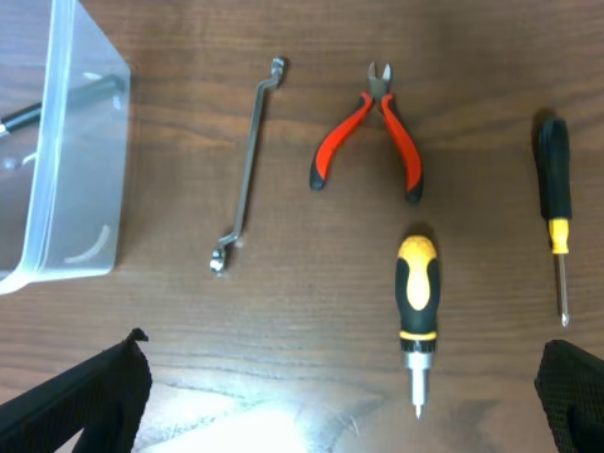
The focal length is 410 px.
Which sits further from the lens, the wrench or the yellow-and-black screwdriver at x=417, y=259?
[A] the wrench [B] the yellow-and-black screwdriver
A
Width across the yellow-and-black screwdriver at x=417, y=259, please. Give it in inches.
1 inch
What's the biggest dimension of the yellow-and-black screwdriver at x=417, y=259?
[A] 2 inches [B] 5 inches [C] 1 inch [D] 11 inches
B
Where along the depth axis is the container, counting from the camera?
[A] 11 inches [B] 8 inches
B
